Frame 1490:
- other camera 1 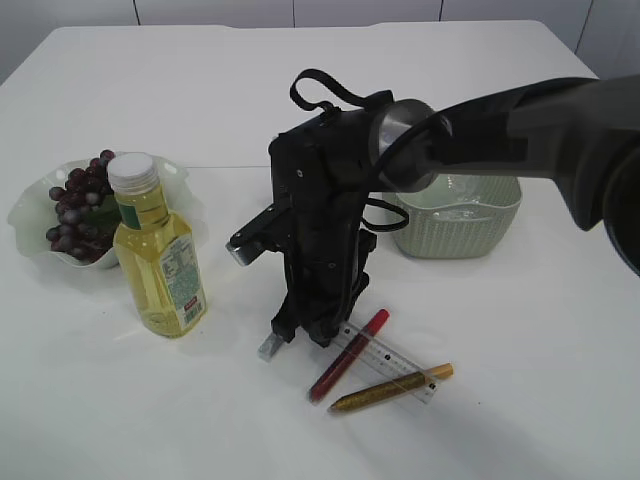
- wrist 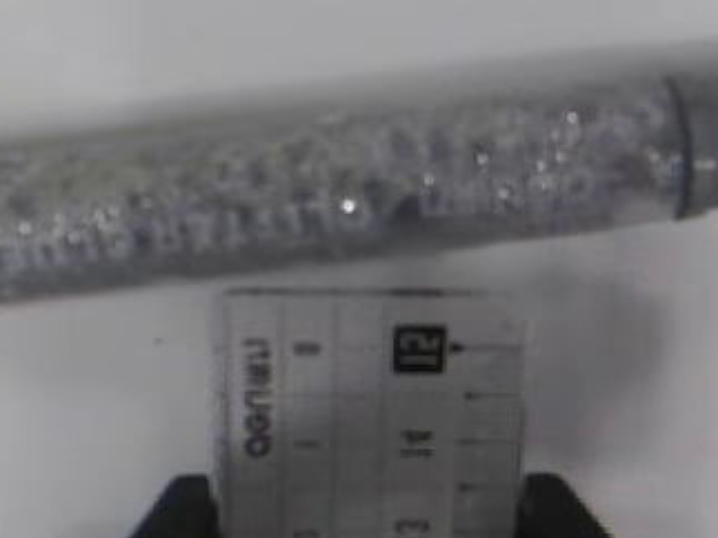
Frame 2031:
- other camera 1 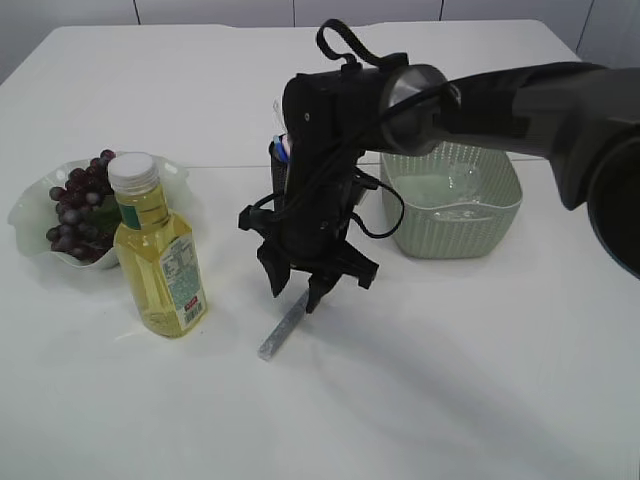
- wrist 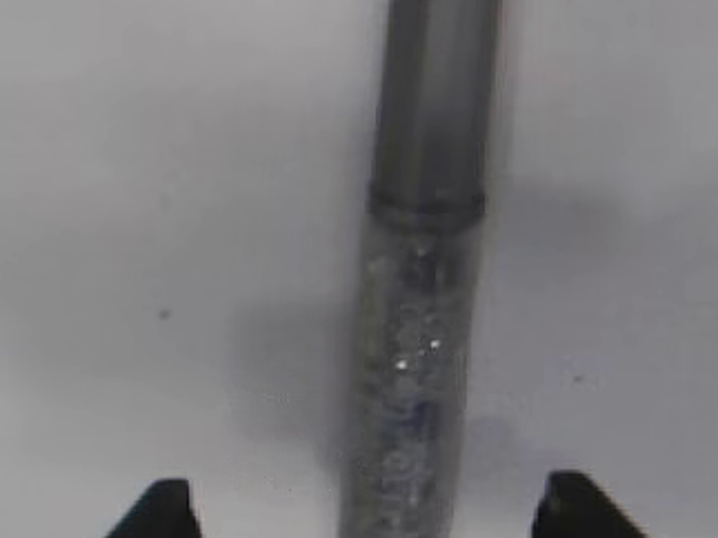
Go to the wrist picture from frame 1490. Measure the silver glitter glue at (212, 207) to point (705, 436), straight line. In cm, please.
6.3
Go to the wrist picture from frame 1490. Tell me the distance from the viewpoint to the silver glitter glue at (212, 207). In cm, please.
9.8
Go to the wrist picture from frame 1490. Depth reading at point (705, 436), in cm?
12.3
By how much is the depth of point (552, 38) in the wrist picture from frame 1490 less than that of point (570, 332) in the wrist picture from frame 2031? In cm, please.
3.2
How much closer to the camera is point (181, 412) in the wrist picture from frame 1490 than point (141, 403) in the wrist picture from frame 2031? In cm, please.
3.5
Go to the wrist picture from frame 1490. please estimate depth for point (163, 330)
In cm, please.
11.5
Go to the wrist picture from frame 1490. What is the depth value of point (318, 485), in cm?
10.7
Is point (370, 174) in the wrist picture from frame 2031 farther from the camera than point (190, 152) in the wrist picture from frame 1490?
yes
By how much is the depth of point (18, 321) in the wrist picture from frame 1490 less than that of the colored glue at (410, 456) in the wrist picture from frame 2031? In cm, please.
2.3
